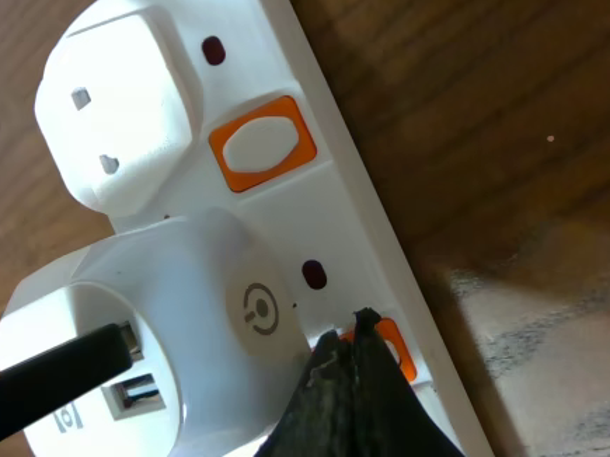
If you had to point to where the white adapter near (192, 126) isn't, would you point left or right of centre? right
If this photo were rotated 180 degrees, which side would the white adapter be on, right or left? right
